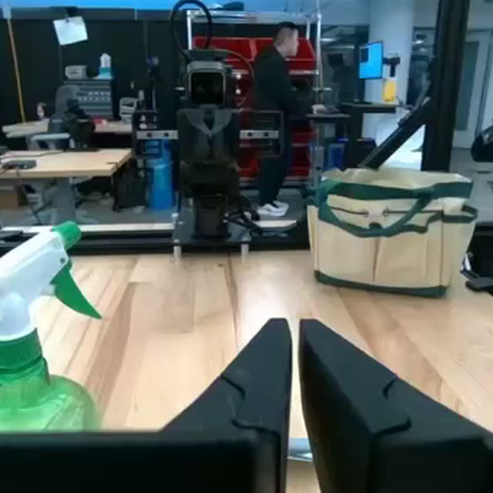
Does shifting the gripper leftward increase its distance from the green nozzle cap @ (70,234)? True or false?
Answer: False
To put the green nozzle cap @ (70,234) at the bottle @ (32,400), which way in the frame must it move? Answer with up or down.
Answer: down
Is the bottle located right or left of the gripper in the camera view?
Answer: left
